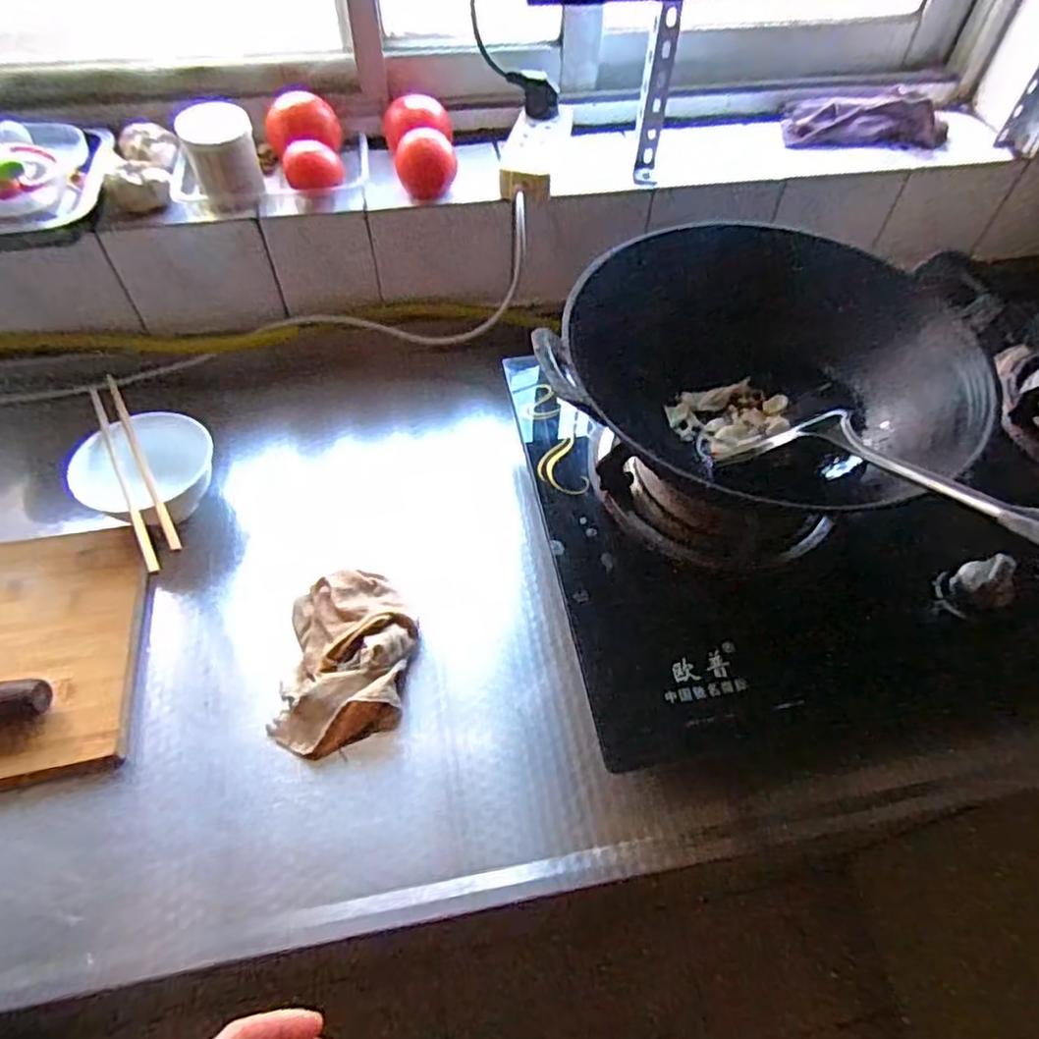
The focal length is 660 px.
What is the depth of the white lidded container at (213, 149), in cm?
62.8
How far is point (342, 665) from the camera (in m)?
0.511
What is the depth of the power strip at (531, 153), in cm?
68.1
